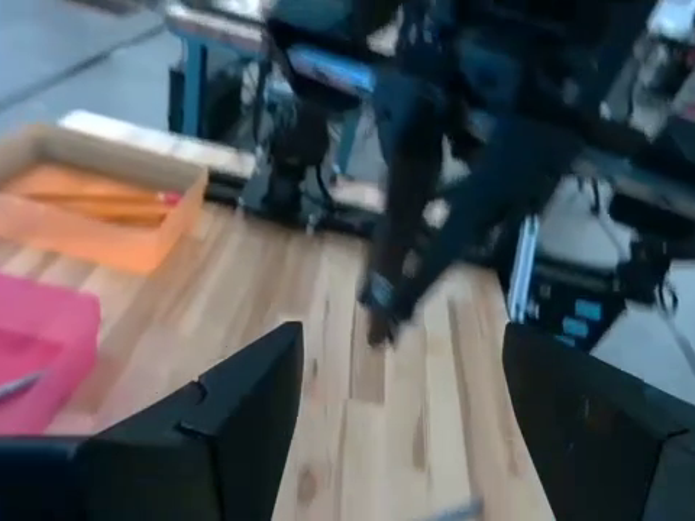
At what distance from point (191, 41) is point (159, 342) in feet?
4.76

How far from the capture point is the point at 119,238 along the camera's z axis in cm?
56.5

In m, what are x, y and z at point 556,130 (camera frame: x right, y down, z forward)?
(0.075, -0.046, 0.164)

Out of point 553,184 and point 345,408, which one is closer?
point 553,184

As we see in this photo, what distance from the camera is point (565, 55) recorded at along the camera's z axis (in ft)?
0.54

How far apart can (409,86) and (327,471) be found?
0.36 metres

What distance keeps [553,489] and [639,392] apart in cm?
2.6

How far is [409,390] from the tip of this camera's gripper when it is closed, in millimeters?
441

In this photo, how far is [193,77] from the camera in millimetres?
1704

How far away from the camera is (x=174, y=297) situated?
0.56 metres

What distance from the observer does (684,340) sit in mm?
2205

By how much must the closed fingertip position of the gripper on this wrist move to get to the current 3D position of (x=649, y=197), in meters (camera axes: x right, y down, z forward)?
(0.097, -0.044, 0.060)

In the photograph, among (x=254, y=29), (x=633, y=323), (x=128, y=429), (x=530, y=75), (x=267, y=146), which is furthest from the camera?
(x=633, y=323)

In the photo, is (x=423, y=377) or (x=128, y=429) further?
(x=423, y=377)

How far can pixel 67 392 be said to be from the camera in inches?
17.01

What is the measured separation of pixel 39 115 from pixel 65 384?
2.86 meters

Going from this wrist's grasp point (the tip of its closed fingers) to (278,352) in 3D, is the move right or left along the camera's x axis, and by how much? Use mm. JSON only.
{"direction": "left", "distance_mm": 28}

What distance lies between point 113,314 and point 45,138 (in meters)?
0.35

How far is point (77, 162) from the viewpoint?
0.71 metres

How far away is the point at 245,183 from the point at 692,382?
216.5cm

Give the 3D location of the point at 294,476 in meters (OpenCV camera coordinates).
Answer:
(-0.047, 0.195, 0.421)

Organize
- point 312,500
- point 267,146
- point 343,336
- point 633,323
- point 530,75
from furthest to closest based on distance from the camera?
1. point 633,323
2. point 267,146
3. point 343,336
4. point 312,500
5. point 530,75

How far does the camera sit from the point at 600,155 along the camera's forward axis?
0.17 metres

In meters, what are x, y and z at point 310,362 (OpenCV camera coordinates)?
(-0.041, 0.115, 0.528)

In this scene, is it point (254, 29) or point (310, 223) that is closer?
point (310, 223)

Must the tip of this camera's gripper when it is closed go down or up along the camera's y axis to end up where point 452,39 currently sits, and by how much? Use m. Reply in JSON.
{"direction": "up", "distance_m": 0.104}

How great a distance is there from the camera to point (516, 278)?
70.0 centimetres
